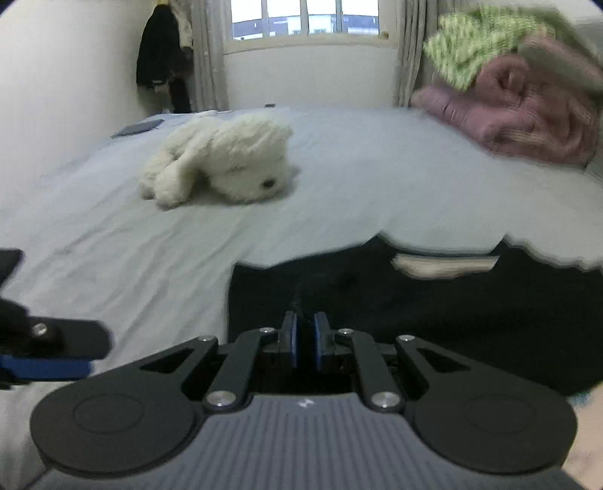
Please tell me the depth of the spot at pixel column 372, row 68 as seen from the camera.
Approx. 1814 millimetres

What's the depth of the spot at pixel column 485, row 153 in this frame?
Approx. 570 millimetres

From where this photo was taken, how far away is the spot at pixel column 475, row 189?
Approx. 395 millimetres

